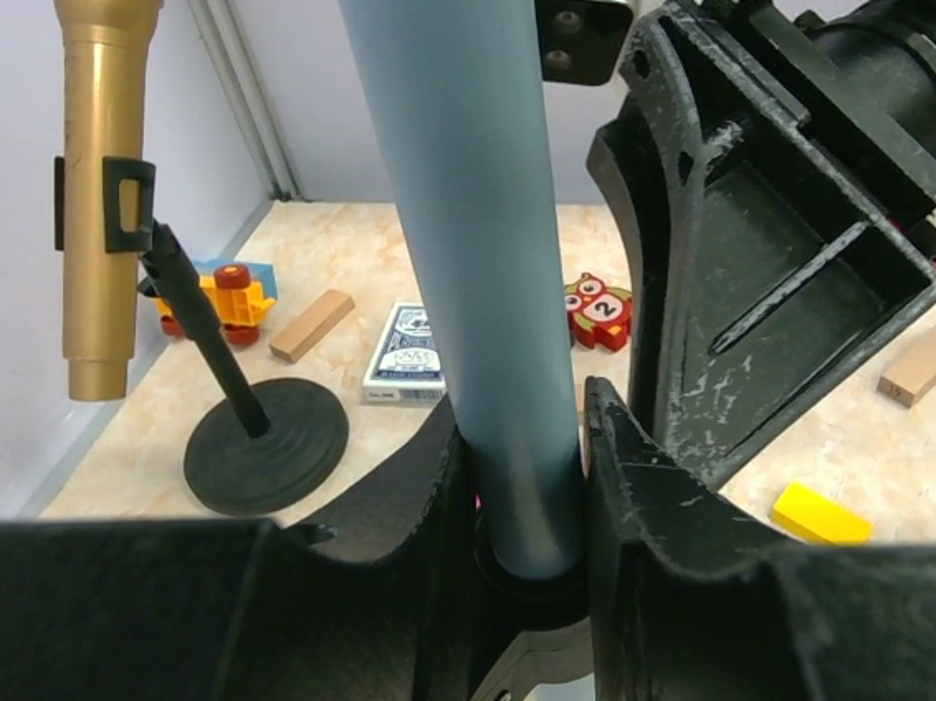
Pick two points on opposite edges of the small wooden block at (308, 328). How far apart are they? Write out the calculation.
Physical size: about 7.8 cm
Edge pixels: (278, 357), (345, 293)
Size in pixels = sqrt((345 - 278)^2 + (357 - 293)^2) = 93 px
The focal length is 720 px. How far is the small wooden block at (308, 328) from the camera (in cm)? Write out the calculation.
Depth = focal length * physical size / size in pixels = 720 * 7.8 / 93 = 60.4 cm
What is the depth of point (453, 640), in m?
0.089
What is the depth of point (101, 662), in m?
0.030
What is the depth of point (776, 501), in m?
0.435
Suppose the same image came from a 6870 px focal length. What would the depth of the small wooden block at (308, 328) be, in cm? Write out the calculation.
Depth = focal length * physical size / size in pixels = 6870 * 7.8 / 93 = 576.2 cm
